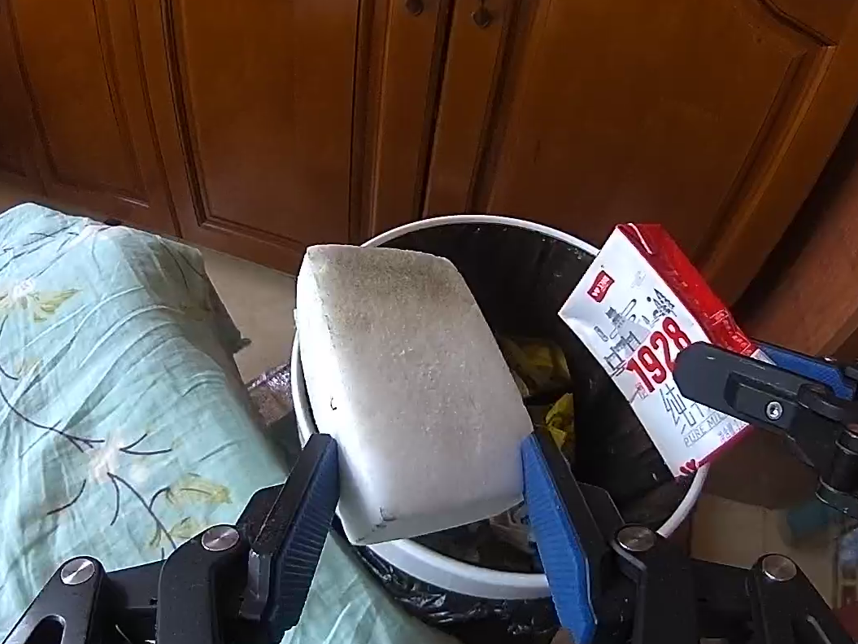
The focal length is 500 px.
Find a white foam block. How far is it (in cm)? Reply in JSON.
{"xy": [411, 387], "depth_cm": 12.0}
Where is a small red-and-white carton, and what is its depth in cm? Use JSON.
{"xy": [642, 302], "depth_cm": 16.8}
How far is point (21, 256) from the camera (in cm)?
32.9
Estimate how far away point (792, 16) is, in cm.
33.0
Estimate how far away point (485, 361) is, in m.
0.14
